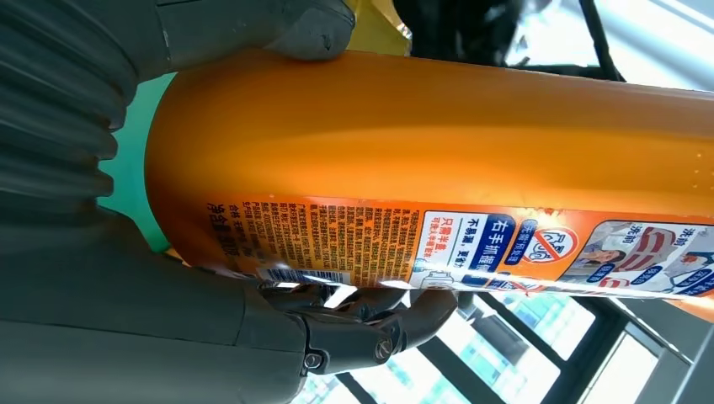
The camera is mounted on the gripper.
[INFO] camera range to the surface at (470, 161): 96 mm.
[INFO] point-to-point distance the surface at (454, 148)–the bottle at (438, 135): 5 mm.
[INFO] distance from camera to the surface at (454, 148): 96 mm.
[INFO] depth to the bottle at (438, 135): 96 mm.
